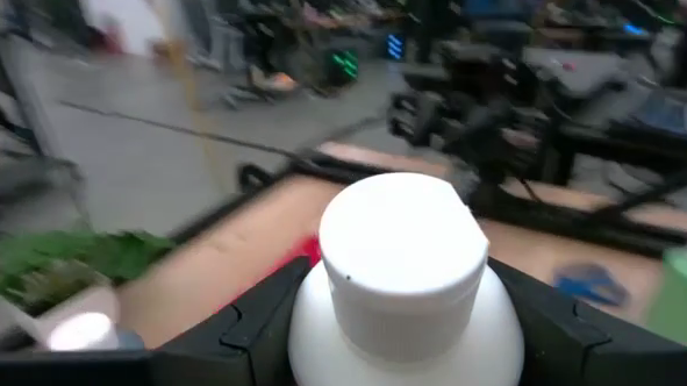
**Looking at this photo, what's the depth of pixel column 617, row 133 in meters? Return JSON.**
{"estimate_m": 0.746}

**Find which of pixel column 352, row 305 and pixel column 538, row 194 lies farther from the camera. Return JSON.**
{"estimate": "pixel column 538, row 194"}

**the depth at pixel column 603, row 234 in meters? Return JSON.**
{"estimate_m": 0.552}

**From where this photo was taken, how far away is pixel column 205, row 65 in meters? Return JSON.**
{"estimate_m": 4.232}

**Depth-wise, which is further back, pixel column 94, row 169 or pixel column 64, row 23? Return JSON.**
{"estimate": "pixel column 64, row 23"}

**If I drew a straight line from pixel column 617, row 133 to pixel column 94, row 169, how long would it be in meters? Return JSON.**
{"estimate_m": 3.306}

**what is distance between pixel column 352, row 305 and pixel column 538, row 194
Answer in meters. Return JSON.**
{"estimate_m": 0.730}

